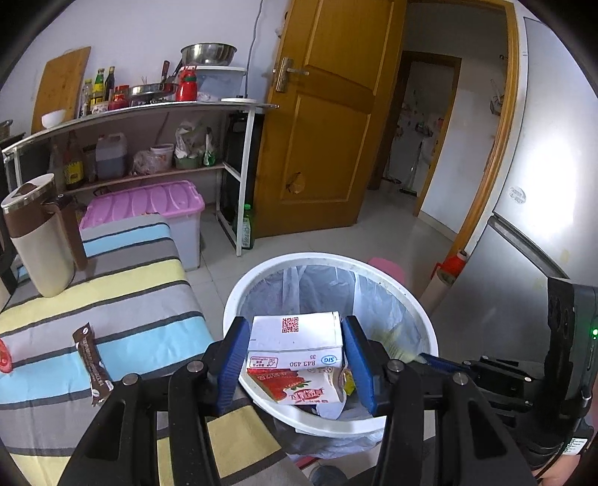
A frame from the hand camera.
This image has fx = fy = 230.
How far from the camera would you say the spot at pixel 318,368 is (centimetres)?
10.1 centimeters
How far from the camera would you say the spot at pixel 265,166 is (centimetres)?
106.6 centimeters
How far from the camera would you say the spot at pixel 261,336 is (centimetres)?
11.7 centimeters
